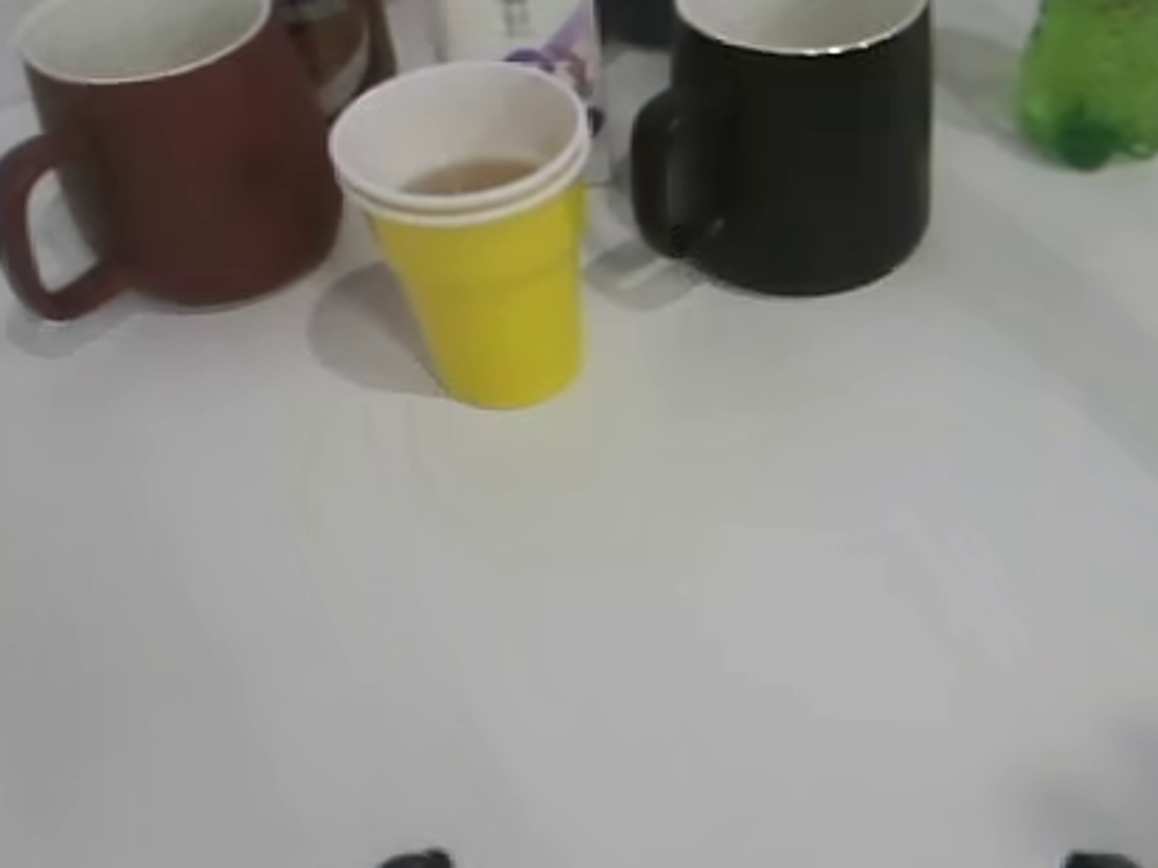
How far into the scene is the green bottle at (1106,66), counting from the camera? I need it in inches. Roughly 18.8 in.
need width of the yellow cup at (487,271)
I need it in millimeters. 59 mm wide.
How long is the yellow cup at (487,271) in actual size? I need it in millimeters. 98 mm or so.
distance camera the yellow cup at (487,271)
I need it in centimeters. 38.5 cm, roughly.
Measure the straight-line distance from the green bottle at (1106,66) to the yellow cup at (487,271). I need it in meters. Roughly 0.237 m in a straight line.
